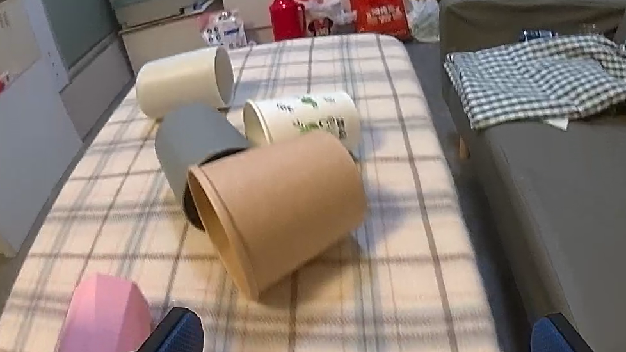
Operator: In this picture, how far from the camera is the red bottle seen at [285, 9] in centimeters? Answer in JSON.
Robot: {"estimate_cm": 143.3}
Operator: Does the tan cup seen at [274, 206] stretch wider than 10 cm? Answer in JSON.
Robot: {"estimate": false}
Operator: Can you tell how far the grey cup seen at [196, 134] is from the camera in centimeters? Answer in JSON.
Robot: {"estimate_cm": 26.6}
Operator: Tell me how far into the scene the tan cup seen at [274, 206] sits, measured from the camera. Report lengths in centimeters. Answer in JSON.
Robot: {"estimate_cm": 20.7}
